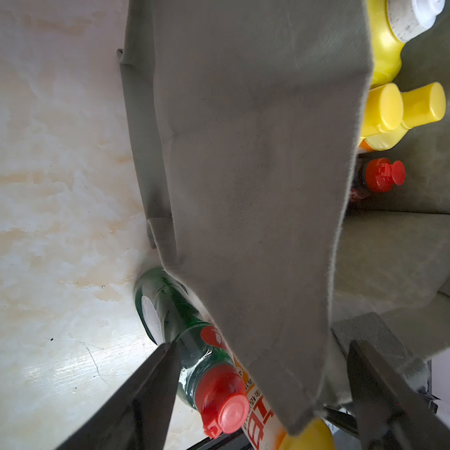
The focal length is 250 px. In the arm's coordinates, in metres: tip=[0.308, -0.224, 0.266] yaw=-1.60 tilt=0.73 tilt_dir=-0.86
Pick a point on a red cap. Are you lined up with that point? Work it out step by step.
Red cap: pixel (219, 399)
Spot straight below the gripper: (148, 261)
Error right in the picture ≈ 0.007 m
Error up in the picture ≈ -0.050 m
Picture right, in the arm's axes = (cos(yaw), sin(yaw)) = (cos(-1.60), sin(-1.60)) = (-0.029, -1.000)
Picture up, in the arm's axes = (-sin(yaw), cos(yaw)) = (1.000, -0.029)
Move = error right × picture right + error up × picture up = 0.007 × (-0.029, -1.000) + (-0.050) × (1.000, -0.029) = (-0.050, -0.006) m
New position = tip + move = (0.308, -0.224) + (-0.050, -0.006) = (0.258, -0.230) m
Length of the move = √((-0.050)² + (-0.006)²) = 0.050 m
Lined up (within 0.02 m)? 0.050 ≥ 0.02, so no
